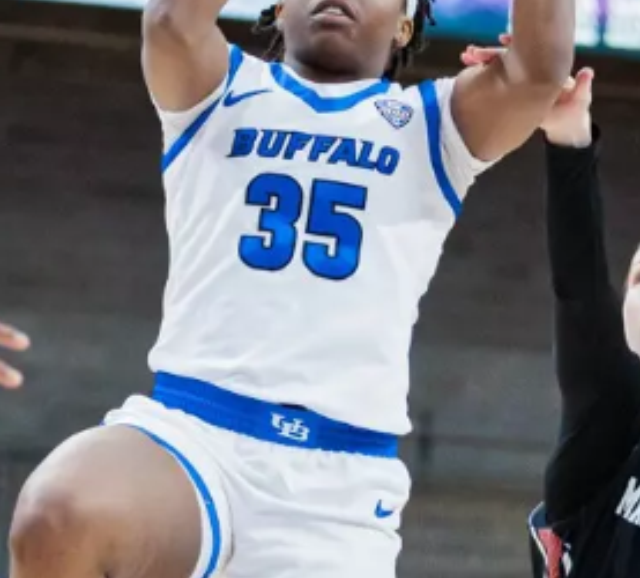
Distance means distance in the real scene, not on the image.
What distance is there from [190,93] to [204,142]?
0.35 ft

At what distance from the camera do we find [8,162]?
18097 mm

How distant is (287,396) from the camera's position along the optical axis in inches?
182

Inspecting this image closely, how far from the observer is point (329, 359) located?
467cm

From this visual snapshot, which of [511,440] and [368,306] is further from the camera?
[511,440]

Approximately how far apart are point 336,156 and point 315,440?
1.96ft

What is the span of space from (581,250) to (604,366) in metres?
0.26

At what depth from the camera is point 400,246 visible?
4.81 metres

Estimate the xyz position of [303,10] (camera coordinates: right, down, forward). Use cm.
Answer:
(-4, -61, 503)

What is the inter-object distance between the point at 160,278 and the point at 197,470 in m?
13.8

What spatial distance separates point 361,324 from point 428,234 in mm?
286

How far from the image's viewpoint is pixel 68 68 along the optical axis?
1836cm

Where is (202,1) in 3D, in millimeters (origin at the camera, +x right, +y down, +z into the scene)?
(-242, -591, 4717)

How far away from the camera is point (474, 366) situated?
61.3 feet

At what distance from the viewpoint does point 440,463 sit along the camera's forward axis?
722 inches

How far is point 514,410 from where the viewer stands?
1868 centimetres

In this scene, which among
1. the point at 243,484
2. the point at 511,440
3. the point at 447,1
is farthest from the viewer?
the point at 511,440

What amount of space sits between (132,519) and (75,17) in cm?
1345

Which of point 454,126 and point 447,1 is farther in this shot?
point 447,1

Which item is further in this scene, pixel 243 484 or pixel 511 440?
pixel 511 440

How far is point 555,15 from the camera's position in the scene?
4.81 meters

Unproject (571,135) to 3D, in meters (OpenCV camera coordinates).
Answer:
(0.54, -0.33, 4.97)

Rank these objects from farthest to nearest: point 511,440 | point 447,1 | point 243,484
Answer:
point 511,440
point 447,1
point 243,484
